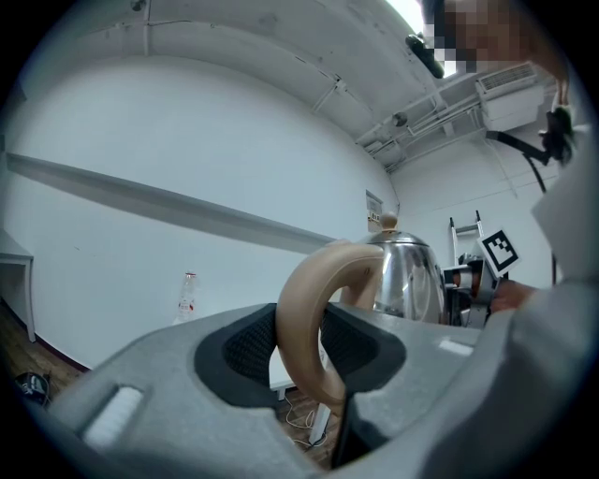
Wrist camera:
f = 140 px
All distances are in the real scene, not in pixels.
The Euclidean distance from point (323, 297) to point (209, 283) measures 95.2 cm.
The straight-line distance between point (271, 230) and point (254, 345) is 103.4 cm.
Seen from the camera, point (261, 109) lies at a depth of 100.0 cm.
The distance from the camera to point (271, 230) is 108.4 cm.
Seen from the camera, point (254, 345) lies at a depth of 7.5 cm.
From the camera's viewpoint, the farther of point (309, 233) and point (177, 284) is point (309, 233).
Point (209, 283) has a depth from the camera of 79.1 cm.
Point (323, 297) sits 9.7 cm from the camera.
